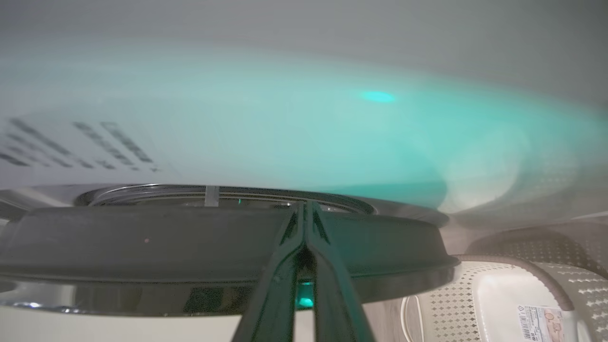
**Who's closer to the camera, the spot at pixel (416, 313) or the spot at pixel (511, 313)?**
The spot at pixel (511, 313) sits closer.

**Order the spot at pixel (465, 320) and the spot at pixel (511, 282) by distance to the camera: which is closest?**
The spot at pixel (511, 282) sits closer.

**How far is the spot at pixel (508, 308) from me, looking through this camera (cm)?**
Somewhere near 41.4 cm.

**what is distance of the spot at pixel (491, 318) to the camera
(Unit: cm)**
Close to 44.5 cm.

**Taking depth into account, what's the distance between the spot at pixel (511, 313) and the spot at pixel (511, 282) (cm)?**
5.8 cm

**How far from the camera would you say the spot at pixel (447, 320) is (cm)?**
Around 47.9 cm.

